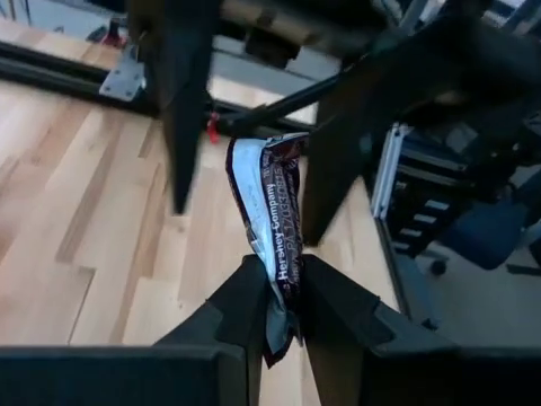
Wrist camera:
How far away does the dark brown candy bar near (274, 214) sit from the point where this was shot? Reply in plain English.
It's about 4.0 inches away.
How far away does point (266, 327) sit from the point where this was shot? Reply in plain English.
It's about 3.7 inches away.
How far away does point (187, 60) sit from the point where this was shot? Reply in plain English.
It's about 4.4 inches away.
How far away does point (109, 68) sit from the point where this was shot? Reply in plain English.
It's about 23.9 inches away.
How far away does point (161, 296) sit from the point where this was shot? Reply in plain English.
It's about 14.6 inches away.
